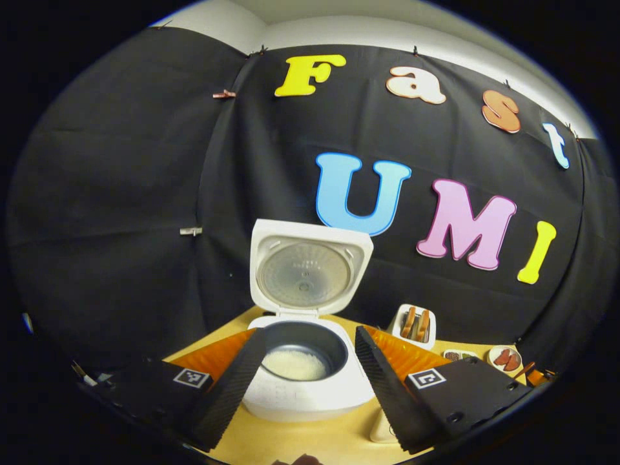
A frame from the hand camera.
Input: Give me the depth of the spot at (203, 270).
Output: The picture puts the spot at (203, 270) at a depth of 83.1 centimeters.
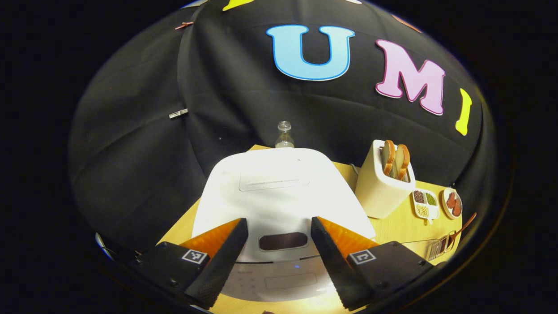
Input: Give me the depth of the spot at (348, 178).
Output: The picture puts the spot at (348, 178) at a depth of 47.4 centimeters.
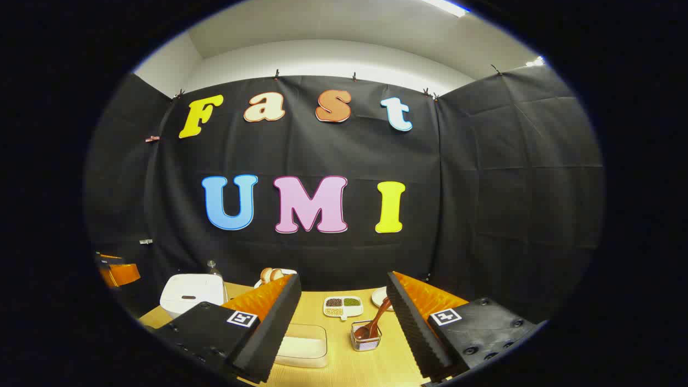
Input: Give me the depth of the spot at (439, 225).
Output: The picture puts the spot at (439, 225) at a depth of 97.7 centimeters.
